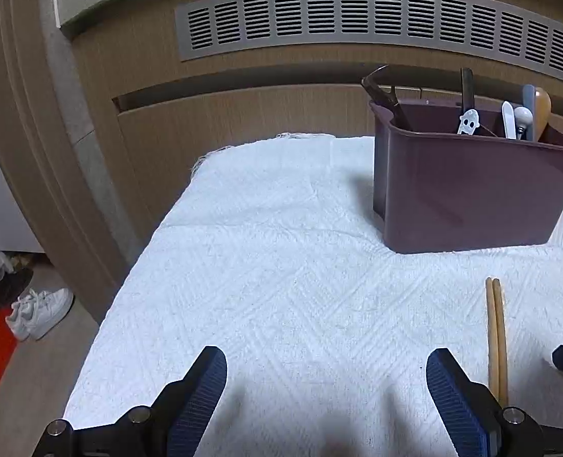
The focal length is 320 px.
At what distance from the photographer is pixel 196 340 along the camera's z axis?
20.4 centimetres

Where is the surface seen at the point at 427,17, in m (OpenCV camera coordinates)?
(0.152, -0.248, 0.270)

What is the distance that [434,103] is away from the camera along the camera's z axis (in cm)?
23.7

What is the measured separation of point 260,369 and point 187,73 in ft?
1.232

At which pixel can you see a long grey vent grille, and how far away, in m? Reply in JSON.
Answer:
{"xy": [396, 17], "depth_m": 0.280}

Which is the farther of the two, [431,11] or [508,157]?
[431,11]

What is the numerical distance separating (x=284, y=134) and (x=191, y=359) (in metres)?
0.311

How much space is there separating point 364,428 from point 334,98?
0.355m

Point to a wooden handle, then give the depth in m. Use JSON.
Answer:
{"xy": [542, 109], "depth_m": 0.209}

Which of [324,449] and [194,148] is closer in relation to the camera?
[324,449]

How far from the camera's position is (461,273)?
0.711 ft

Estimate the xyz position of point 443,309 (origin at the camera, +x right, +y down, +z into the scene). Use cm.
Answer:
(11.3, 5.5, 19.4)

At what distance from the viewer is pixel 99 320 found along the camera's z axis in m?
0.615

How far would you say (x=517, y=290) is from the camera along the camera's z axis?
19.3 cm

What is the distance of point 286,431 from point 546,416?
6.42 inches

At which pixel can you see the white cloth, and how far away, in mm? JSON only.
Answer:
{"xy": [273, 251], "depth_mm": 263}

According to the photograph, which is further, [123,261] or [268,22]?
[123,261]

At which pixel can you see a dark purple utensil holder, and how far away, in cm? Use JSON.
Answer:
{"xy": [467, 190], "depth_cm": 20.0}

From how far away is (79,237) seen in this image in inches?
17.44

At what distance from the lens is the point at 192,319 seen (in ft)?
0.717

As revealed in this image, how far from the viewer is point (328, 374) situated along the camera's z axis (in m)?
0.172
